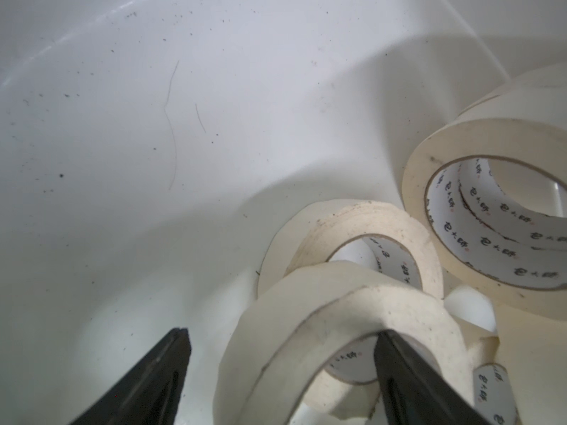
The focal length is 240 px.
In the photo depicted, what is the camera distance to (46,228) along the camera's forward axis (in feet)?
0.363

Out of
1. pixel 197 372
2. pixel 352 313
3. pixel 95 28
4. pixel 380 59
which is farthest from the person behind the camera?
pixel 380 59

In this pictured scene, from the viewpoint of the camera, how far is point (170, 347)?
79 millimetres

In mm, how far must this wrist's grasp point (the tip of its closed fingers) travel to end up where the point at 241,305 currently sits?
52

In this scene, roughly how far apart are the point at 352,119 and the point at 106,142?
0.142 meters

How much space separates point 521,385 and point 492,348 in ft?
0.069

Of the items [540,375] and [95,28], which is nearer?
[95,28]

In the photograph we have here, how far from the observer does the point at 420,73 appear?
176mm

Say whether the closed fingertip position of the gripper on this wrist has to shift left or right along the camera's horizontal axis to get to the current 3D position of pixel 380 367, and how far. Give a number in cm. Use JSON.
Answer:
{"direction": "right", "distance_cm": 3.8}

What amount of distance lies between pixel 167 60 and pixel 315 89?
85 mm

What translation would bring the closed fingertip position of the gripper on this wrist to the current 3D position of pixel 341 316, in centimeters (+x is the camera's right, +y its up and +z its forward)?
(1.9, 1.5, -1.5)

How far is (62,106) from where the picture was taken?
0.360ft

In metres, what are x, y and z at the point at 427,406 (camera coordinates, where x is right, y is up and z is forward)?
(0.041, -0.052, 0.069)

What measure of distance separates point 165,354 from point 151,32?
13.8 cm

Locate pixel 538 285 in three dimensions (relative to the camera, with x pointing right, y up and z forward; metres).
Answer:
(0.141, -0.038, 0.131)

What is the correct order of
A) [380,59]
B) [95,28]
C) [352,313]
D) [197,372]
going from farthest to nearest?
[380,59]
[197,372]
[95,28]
[352,313]

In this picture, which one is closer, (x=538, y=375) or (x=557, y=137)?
(x=557, y=137)

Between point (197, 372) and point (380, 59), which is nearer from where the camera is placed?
point (197, 372)

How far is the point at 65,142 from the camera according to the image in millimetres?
111

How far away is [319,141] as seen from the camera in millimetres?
152

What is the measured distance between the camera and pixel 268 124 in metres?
0.141

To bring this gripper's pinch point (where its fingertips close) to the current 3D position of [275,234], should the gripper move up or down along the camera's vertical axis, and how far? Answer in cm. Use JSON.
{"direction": "up", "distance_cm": 3.6}

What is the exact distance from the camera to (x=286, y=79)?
143 millimetres

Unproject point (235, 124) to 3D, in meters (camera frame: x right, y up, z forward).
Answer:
(-0.027, 0.047, 0.135)

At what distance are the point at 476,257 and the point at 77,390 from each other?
239 mm

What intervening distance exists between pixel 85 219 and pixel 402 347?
146mm

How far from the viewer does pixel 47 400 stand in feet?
0.370
